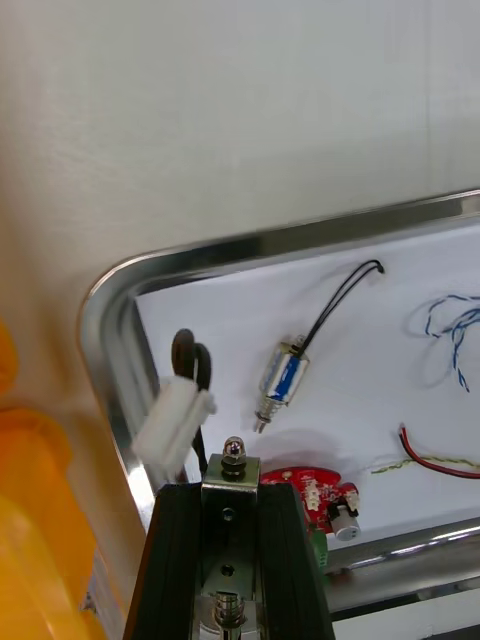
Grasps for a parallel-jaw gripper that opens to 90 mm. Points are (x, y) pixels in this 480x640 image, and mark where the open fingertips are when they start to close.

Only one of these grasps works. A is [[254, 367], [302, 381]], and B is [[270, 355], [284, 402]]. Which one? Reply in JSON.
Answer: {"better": "A", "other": "finger_hits_object"}

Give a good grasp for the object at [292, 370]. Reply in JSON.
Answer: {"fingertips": [[243, 372], [304, 393]]}

